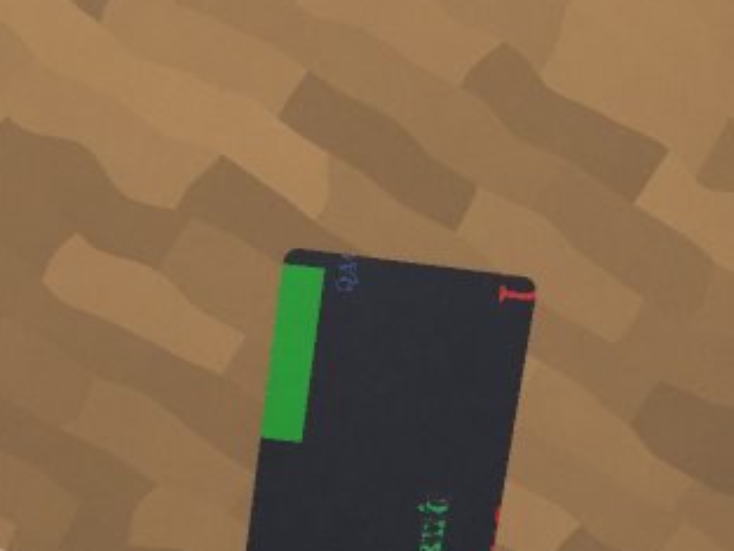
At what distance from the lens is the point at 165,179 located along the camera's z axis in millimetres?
194

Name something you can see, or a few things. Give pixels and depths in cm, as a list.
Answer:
- card (383, 451): 20.6 cm

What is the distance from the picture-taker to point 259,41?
194mm

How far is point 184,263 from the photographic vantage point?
7.75 inches

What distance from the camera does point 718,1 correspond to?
0.20 m

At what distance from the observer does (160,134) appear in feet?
0.63

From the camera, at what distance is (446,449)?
0.21 meters

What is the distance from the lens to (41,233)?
0.19 meters
